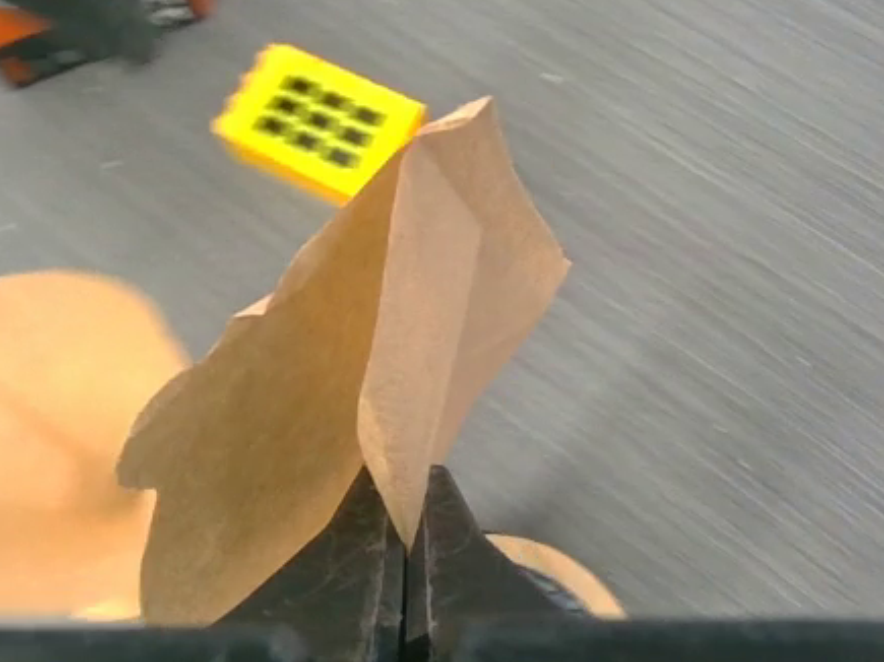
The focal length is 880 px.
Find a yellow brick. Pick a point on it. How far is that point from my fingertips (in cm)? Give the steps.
Where the fingertips would meet: pixel (408, 481), depth ≈ 14.9 cm
Yellow brick: pixel (313, 124), depth ≈ 48.6 cm
Ahead = object depth - fingertip depth = 48.6 - 14.9 = 33.7 cm
Right of the fingertips ≈ -5.9 cm
Down from the fingertips ≈ -15.6 cm
Total distance = √(ahead² + right² + down²) = √(33.7² + (-5.9)² + (-15.6)²) = 37.6 cm
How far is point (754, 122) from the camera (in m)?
0.498
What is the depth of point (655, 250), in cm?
48.3
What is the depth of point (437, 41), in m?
0.531
